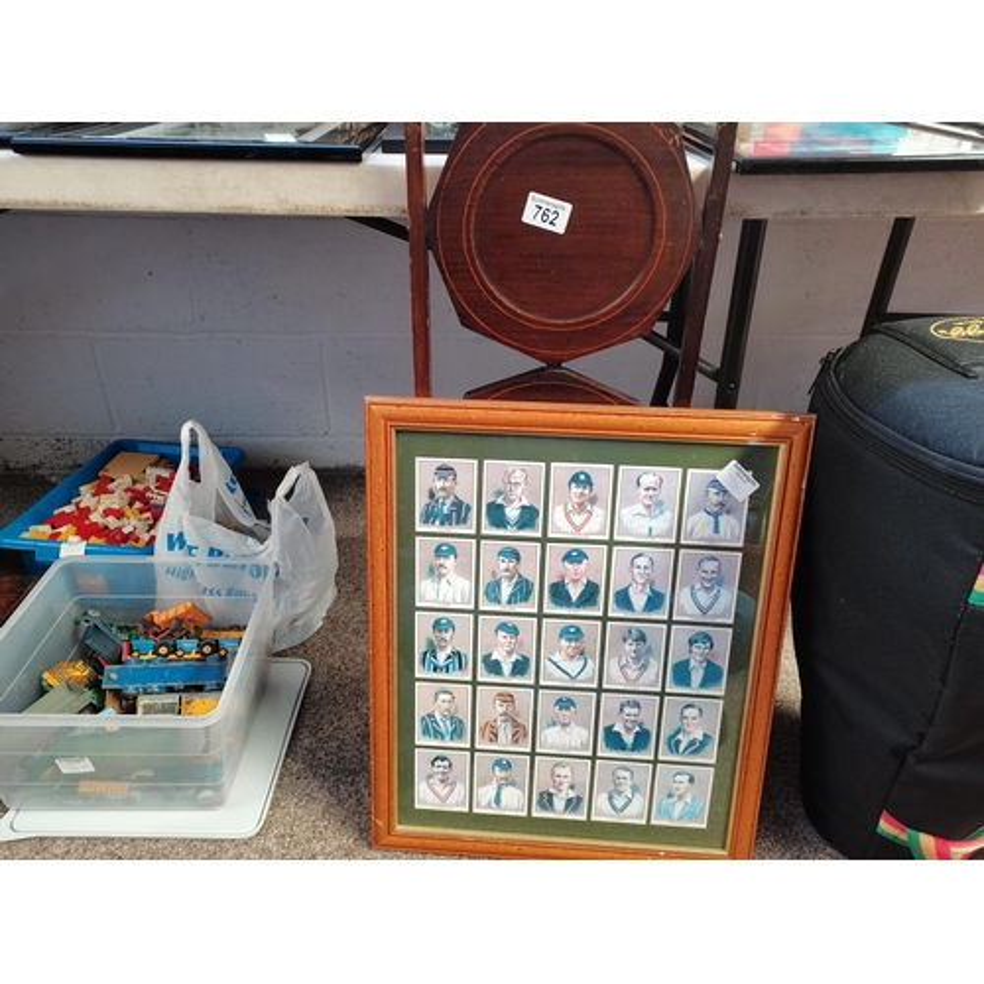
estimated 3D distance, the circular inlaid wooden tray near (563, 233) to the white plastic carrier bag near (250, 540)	0.65 m
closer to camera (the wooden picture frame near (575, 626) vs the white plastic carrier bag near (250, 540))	The wooden picture frame
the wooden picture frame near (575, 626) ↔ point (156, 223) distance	1.02 m
